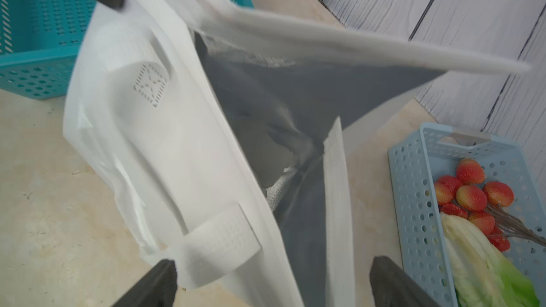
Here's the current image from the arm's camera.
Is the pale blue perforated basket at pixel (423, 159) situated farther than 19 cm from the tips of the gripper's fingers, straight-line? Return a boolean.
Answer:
True
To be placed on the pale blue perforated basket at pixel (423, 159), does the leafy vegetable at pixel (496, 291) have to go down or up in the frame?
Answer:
Up.
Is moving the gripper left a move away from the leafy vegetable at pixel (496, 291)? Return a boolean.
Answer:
True
